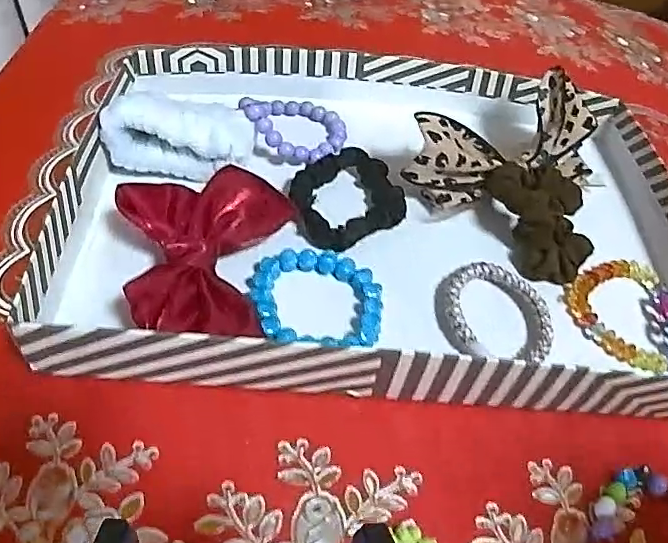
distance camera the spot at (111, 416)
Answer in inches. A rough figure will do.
I'd estimate 9 inches.
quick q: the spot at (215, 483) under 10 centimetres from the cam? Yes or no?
No.
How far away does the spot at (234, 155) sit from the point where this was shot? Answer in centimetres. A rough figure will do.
Roughly 32 centimetres.
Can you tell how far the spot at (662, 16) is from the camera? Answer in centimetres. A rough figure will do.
Maybe 97 centimetres.
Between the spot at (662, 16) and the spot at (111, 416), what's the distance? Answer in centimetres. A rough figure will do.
About 116 centimetres, straight-line.
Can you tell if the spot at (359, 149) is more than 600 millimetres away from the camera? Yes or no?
No.
